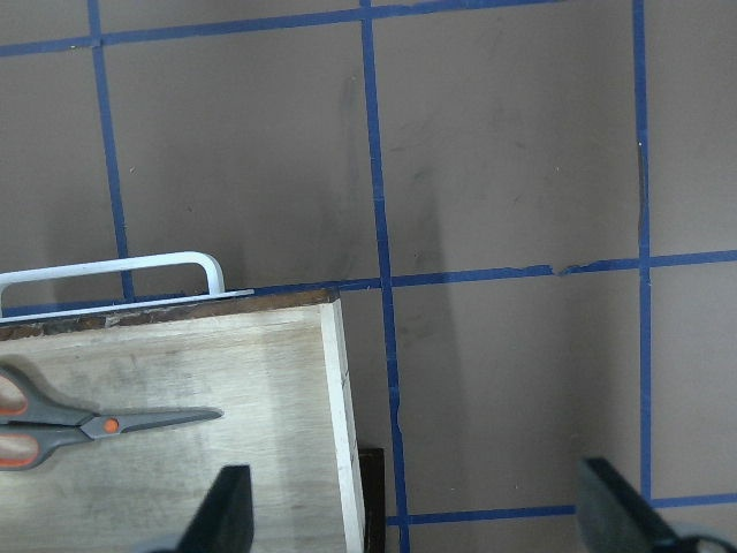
finger alignment to the white bar handle located at <215, 287> - Left 12cm, up 3cm
the scissors located at <37, 425> left or right of hand - Left
